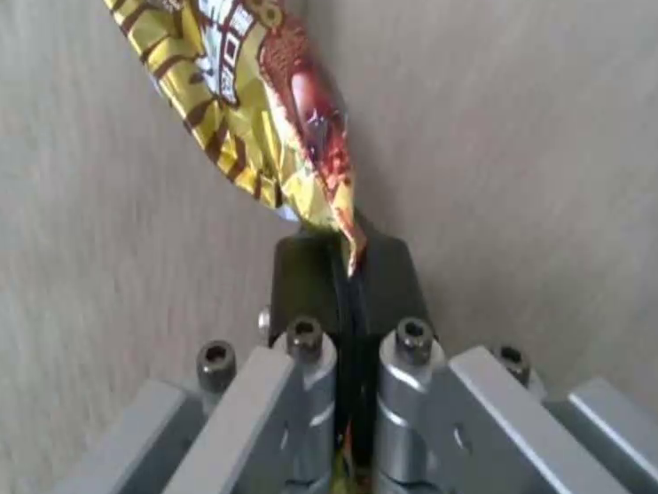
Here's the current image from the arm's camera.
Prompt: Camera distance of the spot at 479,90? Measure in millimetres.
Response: 166 millimetres

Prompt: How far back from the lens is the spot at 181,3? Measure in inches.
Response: 4.8 inches

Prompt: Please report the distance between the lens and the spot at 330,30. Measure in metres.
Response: 0.157 metres

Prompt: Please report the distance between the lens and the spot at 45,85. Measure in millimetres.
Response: 147 millimetres

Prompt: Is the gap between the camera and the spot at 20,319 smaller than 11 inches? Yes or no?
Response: Yes

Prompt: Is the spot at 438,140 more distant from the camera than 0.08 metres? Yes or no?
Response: Yes

